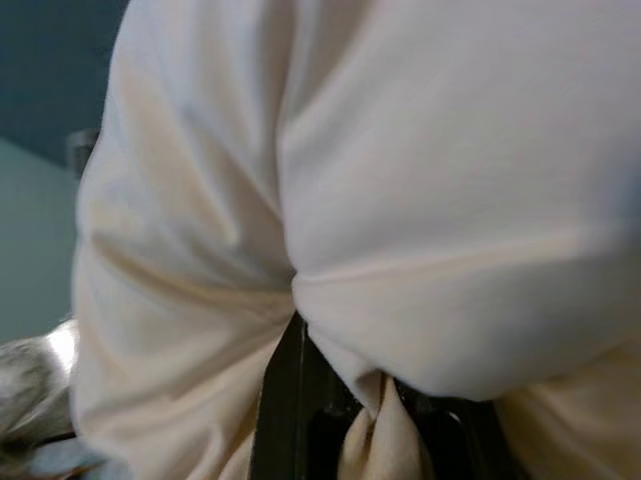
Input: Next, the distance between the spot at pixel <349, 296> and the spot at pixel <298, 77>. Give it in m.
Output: 0.035
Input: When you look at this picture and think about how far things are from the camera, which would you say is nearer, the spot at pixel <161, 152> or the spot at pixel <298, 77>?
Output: spot at pixel <298, 77>
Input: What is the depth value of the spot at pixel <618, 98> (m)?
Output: 0.062
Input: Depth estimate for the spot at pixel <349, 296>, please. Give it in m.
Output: 0.066
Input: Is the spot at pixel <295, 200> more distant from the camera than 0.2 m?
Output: Nope.
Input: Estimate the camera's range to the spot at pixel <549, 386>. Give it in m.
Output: 0.072
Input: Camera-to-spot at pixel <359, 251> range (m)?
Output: 0.064
